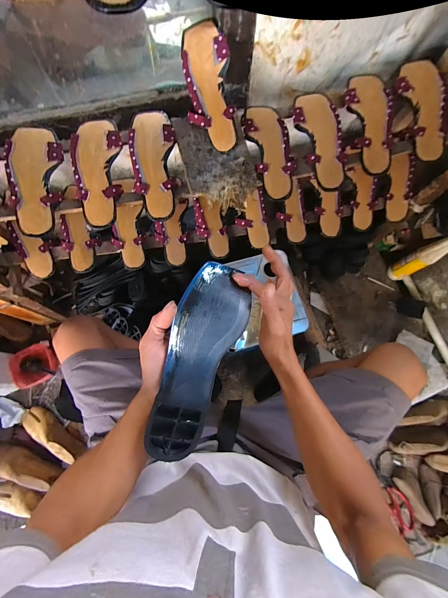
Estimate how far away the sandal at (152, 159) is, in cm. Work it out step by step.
Edges: (154, 111), (152, 219)
Real size ≈ 21.9 cm
Size in the image = √((154 - 152)² + (219 - 111)²) = 108 px
Focal length ≈ 270 px
Depth = focal length · real size / size in the image = 270 · 21.9 / 108 = 54.8 cm
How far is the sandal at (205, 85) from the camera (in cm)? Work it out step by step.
Edges: (207, 19), (218, 151)
Real size ≈ 26.3 cm
Size in the image = √((218 - 207)² + (151 - 19)²) = 132 px
Depth = focal length · real size / size in the image = 270 · 26.3 / 132 = 53.8 cm
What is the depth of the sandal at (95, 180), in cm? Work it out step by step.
Edges: (96, 120), (96, 227)
Real size ≈ 21.1 cm
Size in the image = 227 - 120 = 107 px
Depth = focal length · real size / size in the image = 270 · 21.1 / 107 = 53.2 cm
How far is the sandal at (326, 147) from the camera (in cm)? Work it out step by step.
Edges: (312, 93), (326, 190)
Real size ≈ 20.9 cm
Size in the image = √((326 - 312)² + (190 - 93)²) = 98 px
Depth = focal length · real size / size in the image = 270 · 20.9 / 98 = 57.6 cm
